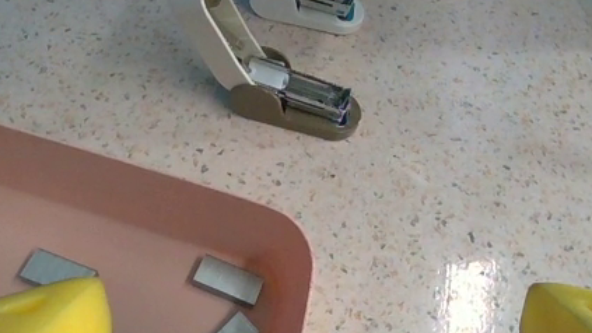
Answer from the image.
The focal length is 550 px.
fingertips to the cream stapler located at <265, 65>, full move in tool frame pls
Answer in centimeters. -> Left by 2.4 centimeters, then down by 2.7 centimeters, then forward by 17.8 centimeters.
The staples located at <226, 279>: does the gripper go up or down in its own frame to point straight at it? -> Down.
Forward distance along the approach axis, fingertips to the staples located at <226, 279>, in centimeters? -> 9.7 centimeters.
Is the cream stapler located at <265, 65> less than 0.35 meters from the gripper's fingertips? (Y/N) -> Y.
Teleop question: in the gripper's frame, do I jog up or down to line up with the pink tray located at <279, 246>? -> Down.
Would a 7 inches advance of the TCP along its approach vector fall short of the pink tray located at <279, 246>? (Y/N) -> N.
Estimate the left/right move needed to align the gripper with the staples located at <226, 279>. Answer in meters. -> Left by 0.036 meters.
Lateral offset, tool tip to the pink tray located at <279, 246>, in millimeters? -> Left by 14 millimeters.
